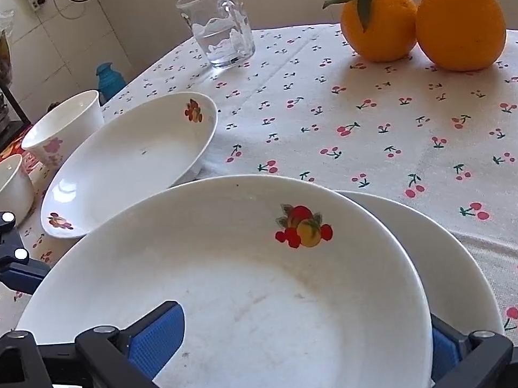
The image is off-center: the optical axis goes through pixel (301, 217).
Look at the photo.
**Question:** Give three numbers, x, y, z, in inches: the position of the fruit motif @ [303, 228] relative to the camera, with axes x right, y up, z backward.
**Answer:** (0.1, -0.2, -6.5)

